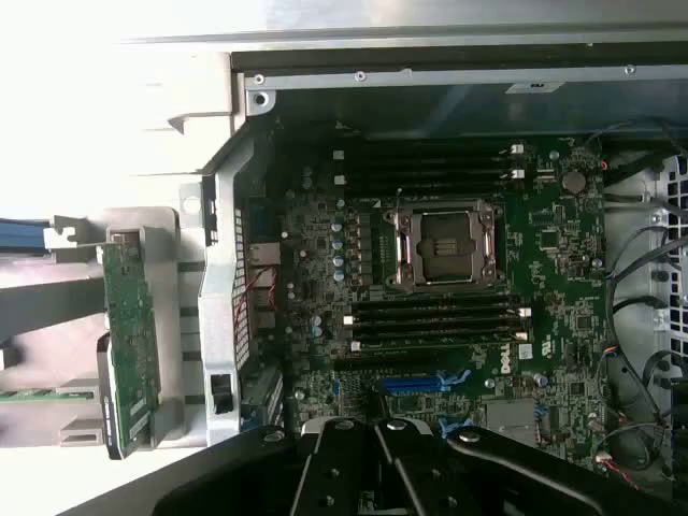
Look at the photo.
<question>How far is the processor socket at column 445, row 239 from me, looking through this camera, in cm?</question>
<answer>35.9 centimeters</answer>
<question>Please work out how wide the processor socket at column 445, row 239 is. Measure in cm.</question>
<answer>8.3 centimeters</answer>
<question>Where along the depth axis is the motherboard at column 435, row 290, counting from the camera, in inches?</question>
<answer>14.2 inches</answer>
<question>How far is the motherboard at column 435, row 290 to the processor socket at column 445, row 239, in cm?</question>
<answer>4.5 centimeters</answer>
